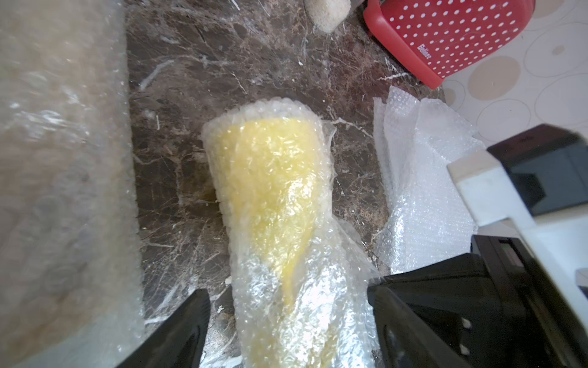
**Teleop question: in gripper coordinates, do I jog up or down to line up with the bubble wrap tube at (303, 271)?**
down

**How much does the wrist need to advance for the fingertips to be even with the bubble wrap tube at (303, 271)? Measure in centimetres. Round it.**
3 cm

